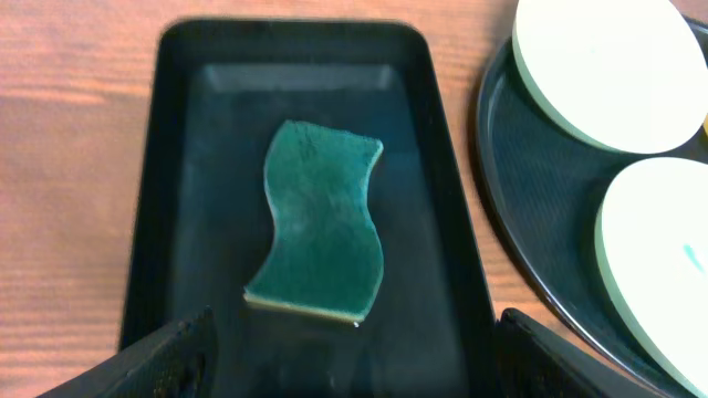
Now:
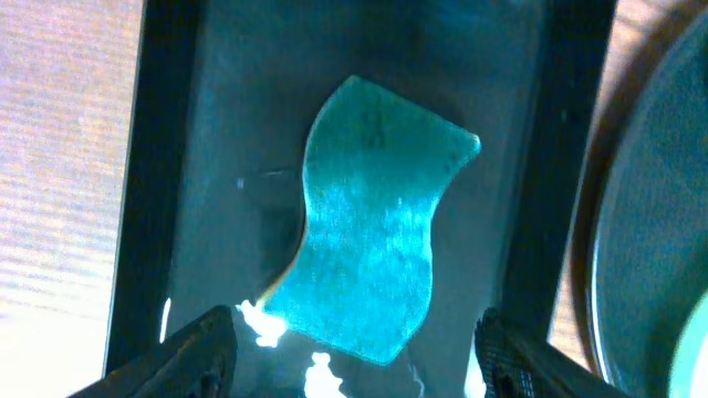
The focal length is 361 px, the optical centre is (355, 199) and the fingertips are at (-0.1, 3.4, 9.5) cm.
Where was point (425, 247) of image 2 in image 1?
[366, 219]
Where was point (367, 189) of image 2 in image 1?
[312, 185]
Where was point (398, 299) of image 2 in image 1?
[357, 259]
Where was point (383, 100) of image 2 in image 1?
[309, 129]
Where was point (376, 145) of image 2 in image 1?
[311, 156]
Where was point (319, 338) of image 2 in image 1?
[300, 306]
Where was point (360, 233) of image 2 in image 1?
[314, 216]
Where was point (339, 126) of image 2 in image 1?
[284, 150]
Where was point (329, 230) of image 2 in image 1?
[292, 221]
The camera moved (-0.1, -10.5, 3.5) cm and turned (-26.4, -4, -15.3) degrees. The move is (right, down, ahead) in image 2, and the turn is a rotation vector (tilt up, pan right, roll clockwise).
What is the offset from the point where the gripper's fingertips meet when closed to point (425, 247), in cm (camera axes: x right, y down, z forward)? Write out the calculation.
In image 1: (366, 219)
Lens distortion: small
Without the rotation = (366, 219) rotated by (26.4, 4, 15.3) degrees = (411, 52)
Shift in y = 52 − 247 = -195 px
Pixels from centre = 52 − 199 = -147 px
Depth = (focal length × move down − pixels from centre × move ahead) ÷ shift = (361 × (-10.5) − (-147) × 3.5) ÷ (-195) = (-3790.5 − (-514.5)) ÷ (-195) = -3276 ÷ (-195) = 16.8 cm
Right of the camera = (x − centre x) × depth ÷ focal length = (425 − 355) × 16.8 ÷ 361 = 3.3 cm
Down from the camera = (y − centre y) × depth ÷ focal length = (247 − 199) × 16.8 ÷ 361 = 2.2 cm
Offset = (right, down, depth) − fingertips = (3.3, 2.2, 16.8) − (-0.1, 3.4, 9.5) = (3.4, -1.2, 7.3) cm
If I closed now, would that point be between the fingertips? no
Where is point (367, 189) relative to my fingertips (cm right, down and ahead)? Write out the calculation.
In image 1: (312, 185)
Lens distortion: small
Without the rotation = (312, 185) rotated by (26.4, 4, 15.3) degrees = (364, -5)
Shift in y = -5 − 189 = -194 px
Pixels from centre = -5 − 199 = -204 px
Depth = (focal length × move down − pixels from centre × move ahead) ÷ shift = (361 × (-10.5) − (-204) × 3.5) ÷ (-194) = (-3790.5 − (-714)) ÷ (-194) = -3076.5 ÷ (-194) = 15.9 cm
Right of the camera = (x − centre x) × depth ÷ focal length = (367 − 355) × 15.9 ÷ 361 = 0.5 cm
Down from the camera = (y − centre y) × depth ÷ focal length = (189 − 199) × 15.9 ÷ 361 = -0.4 cm
Offset = (right, down, depth) − fingertips = (0.5, -0.4, 15.9) − (-0.1, 3.4, 9.5) = (0.6, -3.8, 6.4) cm
If I closed now, would that point be between the fingertips? no
